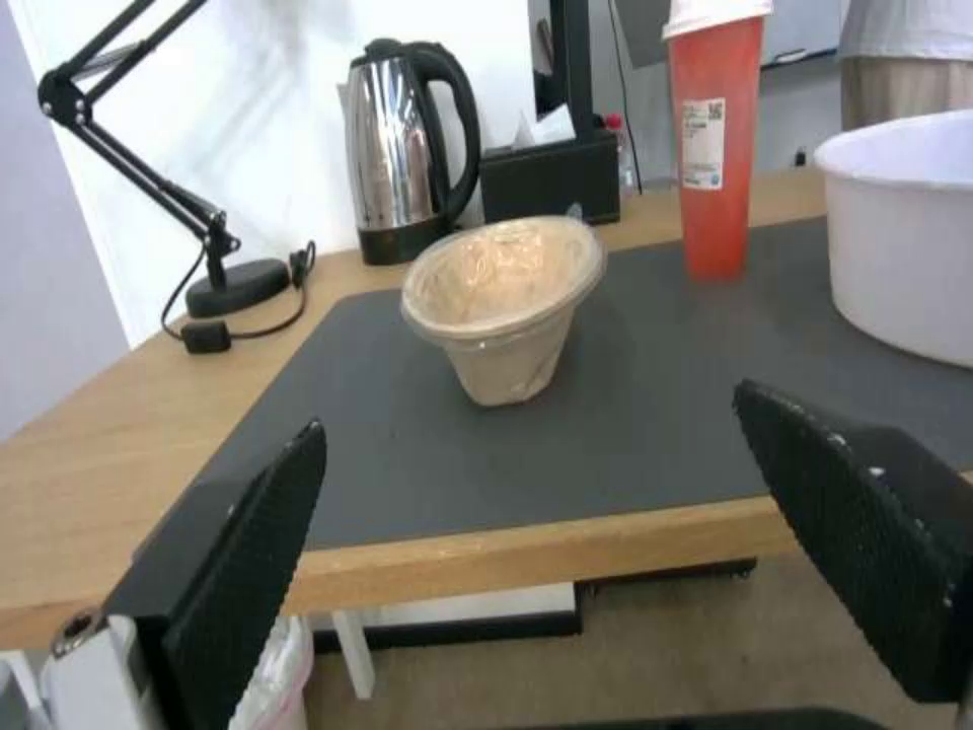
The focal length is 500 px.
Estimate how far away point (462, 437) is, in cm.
34.8
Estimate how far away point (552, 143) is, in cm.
73.9
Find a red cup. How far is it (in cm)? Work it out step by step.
Pixel: (715, 62)
Endpoints: (677, 148), (752, 148)
Apparent size = 752 − 677 = 75 px
Physical size ≈ 6.4 cm
Depth = focal length × physical size ÷ apparent size = 500 × 6.4 ÷ 75 = 42.7 cm
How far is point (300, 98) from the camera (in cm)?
85.9
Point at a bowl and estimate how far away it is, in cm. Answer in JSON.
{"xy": [495, 292], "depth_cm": 45.3}
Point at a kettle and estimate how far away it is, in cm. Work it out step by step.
Pixel: (406, 204)
Endpoints: (347, 151), (479, 151)
Apparent size = 479 − 347 = 132 px
Physical size ≈ 20.1 cm
Depth = focal length × physical size ÷ apparent size = 500 × 20.1 ÷ 132 = 76.1 cm
